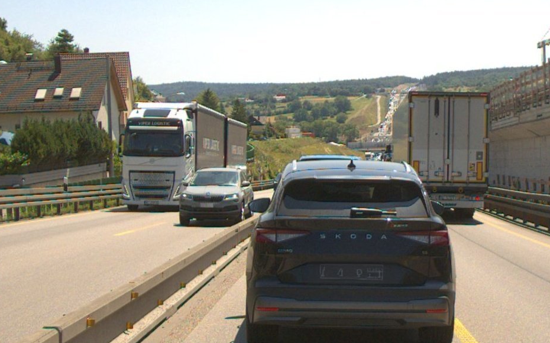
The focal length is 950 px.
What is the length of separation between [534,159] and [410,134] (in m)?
20.3

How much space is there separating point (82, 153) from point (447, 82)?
139 ft

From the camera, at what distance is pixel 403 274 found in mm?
7387

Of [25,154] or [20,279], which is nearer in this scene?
[20,279]

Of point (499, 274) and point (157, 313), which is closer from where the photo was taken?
point (157, 313)

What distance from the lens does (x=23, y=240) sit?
21045mm

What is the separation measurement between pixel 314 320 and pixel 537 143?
138 ft

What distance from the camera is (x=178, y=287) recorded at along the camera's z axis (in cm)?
1115

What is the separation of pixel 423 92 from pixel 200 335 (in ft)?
72.1

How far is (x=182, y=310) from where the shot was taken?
10715 millimetres

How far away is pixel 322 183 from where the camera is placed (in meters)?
7.69

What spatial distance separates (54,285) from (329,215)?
6634 millimetres

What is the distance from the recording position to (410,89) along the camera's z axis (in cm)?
3019

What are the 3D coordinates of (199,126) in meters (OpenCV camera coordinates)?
(-3.08, -1.77, 39.08)

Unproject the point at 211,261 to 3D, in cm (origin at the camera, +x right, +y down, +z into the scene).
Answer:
(-93, 126, 1409)

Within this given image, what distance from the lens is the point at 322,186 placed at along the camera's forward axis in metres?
7.60

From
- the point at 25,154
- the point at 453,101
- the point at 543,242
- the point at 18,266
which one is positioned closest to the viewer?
the point at 18,266

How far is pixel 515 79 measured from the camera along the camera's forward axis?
152ft

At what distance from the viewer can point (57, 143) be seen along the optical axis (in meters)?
61.3

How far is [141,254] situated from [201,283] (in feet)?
18.5

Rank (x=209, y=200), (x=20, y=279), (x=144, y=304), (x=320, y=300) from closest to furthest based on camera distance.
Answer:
(x=320, y=300), (x=144, y=304), (x=20, y=279), (x=209, y=200)

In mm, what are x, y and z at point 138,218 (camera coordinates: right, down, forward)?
(-4387, 1441, 31196)

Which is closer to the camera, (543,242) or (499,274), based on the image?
(499,274)
